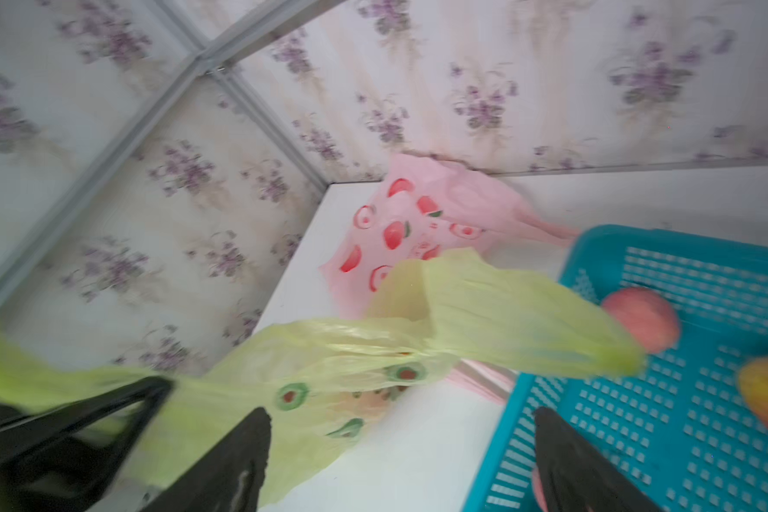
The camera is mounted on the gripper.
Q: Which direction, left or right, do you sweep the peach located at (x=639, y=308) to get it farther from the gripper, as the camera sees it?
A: Right
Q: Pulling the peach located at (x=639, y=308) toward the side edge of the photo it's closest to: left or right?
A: Right
